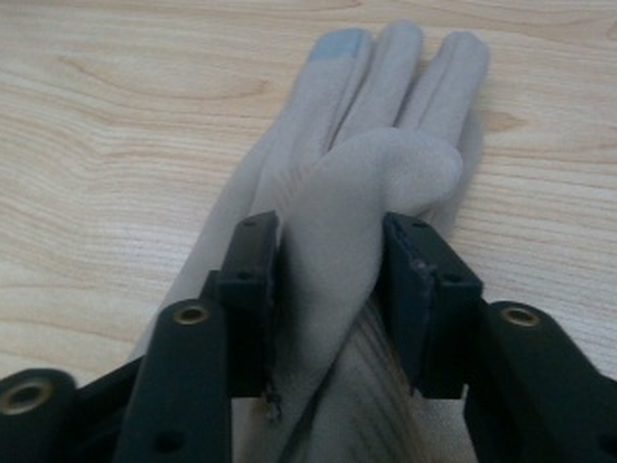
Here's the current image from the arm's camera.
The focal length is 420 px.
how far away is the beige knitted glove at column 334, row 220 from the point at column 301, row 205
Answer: around 0.008 m
